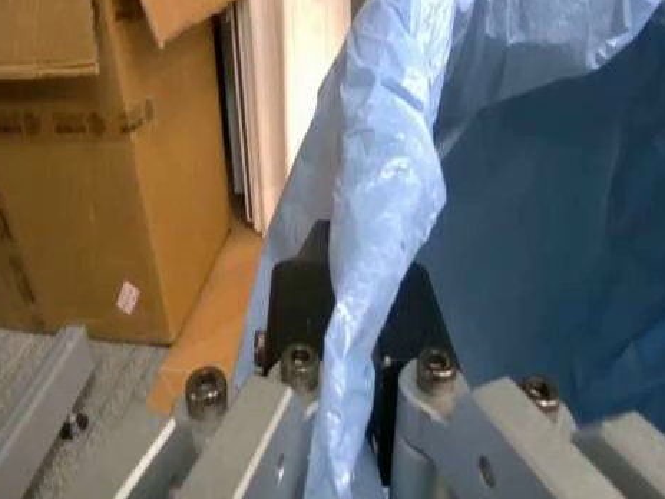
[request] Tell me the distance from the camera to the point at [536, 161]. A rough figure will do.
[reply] The camera is 202 mm from the point at [536, 161].
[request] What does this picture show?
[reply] It shows a close view from a gripper with grey jaws and metal bolts, with thin light blue plastic bunched up between them and a cardboard box on the left.
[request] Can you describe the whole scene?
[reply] Grey gripper parts with shiny bolts run along the bottom of the view, and a bunched strip of pale blue plastic rises from between them. On the left, an open cardboard box stands on a grey carpeted floor, with some white panels behind it. Dark blue material fills much of the right side.
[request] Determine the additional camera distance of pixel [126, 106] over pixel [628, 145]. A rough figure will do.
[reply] Just about 437 mm.
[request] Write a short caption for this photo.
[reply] A robot gripper holds twisted, translucent blue plastic near a cardboard box.
